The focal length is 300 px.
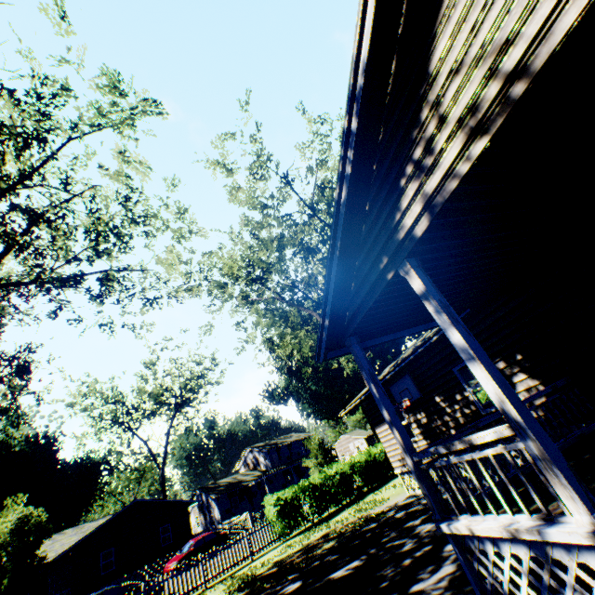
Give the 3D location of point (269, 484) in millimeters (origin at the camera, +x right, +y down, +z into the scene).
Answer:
(-4426, 29241, 46438)

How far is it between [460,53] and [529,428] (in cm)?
410

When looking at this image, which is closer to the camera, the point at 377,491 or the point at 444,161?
the point at 444,161

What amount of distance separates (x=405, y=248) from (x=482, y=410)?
801cm

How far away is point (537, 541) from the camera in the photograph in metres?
3.48

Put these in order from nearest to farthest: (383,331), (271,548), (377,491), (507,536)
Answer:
(507,536) < (383,331) < (271,548) < (377,491)

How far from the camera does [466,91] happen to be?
3.17m

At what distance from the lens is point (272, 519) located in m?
17.2

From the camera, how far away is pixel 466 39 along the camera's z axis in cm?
307

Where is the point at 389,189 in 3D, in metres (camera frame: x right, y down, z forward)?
(1.38, -1.63, 4.48)

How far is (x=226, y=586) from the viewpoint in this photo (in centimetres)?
1229

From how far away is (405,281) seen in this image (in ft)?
16.8

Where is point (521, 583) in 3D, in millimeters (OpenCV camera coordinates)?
(2851, 3645, 3793)

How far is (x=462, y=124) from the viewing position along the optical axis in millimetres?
3271

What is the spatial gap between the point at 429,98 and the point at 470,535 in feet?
19.9

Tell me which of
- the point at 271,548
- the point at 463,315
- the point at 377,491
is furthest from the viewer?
the point at 377,491

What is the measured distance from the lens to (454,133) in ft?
11.1

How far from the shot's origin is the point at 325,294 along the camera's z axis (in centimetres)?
573

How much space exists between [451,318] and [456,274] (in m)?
2.15

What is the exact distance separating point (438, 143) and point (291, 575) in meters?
12.9

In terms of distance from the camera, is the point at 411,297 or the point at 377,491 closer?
the point at 411,297

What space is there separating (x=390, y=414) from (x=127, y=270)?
535 inches

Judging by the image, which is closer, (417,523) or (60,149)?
(417,523)
